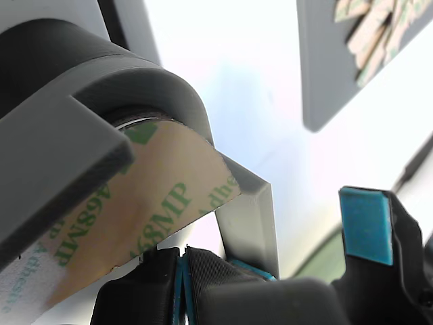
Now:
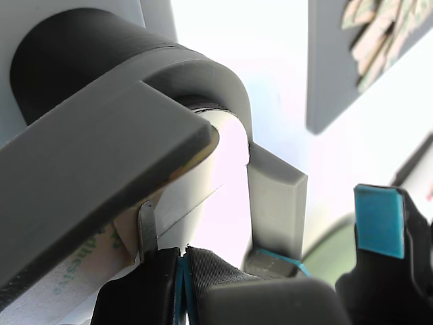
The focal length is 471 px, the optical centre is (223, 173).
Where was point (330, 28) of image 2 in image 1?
[322, 22]
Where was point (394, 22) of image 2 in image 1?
[392, 12]
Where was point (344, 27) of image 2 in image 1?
[337, 20]
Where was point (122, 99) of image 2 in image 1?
[50, 116]
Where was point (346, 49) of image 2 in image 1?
[341, 42]
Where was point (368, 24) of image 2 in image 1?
[363, 15]
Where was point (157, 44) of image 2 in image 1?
[97, 53]
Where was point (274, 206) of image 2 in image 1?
[239, 217]
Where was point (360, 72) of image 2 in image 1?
[359, 65]
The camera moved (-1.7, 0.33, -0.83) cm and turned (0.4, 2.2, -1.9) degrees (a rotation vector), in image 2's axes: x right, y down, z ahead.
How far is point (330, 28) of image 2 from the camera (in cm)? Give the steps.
In image 1: (322, 22)
Lens distortion: too large to triangulate
Depth by eye ≈ 32.4 cm
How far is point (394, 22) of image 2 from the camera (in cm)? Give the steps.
In image 1: (392, 12)
Lens distortion: too large to triangulate
Depth by eye ≈ 38.2 cm
